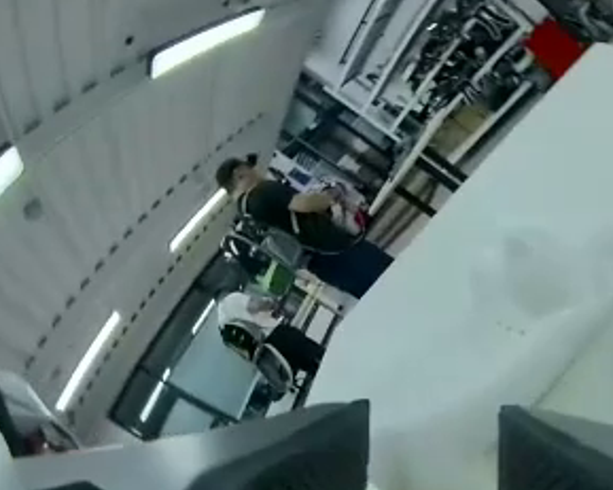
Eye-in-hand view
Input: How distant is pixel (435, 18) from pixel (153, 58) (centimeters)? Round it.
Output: 231cm
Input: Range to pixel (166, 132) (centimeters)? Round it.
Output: 290cm
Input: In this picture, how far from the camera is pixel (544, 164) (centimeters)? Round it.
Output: 25cm
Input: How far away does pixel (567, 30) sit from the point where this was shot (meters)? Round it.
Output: 1.57m
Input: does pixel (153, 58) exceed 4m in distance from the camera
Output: no
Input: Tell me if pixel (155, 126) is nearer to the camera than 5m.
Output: yes
